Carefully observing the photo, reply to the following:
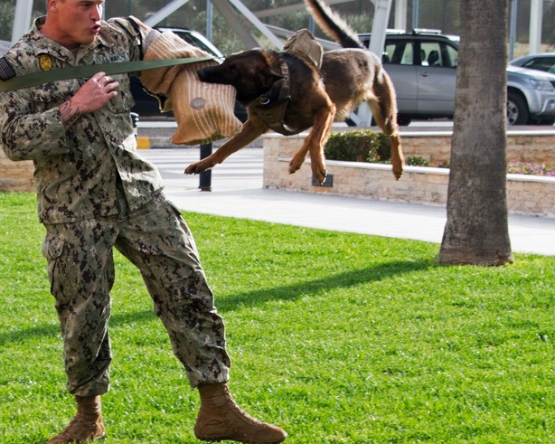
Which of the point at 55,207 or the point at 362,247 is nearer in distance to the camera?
the point at 55,207

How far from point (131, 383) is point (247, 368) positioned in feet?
2.11

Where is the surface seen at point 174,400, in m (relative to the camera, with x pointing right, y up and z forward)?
(-0.49, -0.84, 5.49)

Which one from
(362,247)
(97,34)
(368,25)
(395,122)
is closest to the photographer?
(395,122)

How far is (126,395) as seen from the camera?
18.2 ft

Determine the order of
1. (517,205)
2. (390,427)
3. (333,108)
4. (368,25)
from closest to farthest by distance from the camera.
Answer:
(333,108)
(390,427)
(517,205)
(368,25)

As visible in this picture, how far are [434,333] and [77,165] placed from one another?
9.98ft

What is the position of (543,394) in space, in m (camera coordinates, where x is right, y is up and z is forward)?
(1.25, -0.81, 5.54)

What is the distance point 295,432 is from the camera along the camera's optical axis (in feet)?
16.5

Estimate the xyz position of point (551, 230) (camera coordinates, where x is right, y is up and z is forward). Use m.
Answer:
(2.60, -0.07, 11.11)

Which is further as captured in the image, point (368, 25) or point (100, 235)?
point (368, 25)

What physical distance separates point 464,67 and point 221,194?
564cm

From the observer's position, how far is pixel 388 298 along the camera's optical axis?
7631mm

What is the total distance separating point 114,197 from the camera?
4341 mm

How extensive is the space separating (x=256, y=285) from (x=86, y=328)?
3.68 m

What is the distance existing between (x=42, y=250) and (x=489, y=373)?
252cm

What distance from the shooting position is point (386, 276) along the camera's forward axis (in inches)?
331

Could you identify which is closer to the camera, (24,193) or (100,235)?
(100,235)

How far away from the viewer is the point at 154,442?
490cm

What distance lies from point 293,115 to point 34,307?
516cm

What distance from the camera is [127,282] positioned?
8.26 m

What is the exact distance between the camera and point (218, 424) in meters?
4.68

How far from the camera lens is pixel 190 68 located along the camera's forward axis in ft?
10.4
